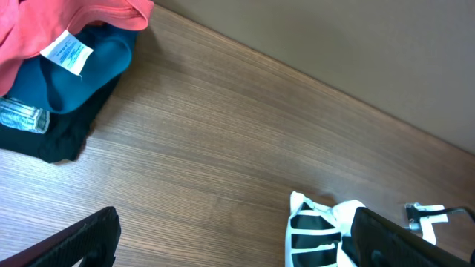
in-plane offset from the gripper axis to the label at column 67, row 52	left by 18 centimeters, up by 4 centimeters
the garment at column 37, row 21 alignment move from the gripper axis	left by 19 centimeters, up by 7 centimeters
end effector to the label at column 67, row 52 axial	19 centimeters
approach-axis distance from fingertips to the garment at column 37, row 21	18 centimeters
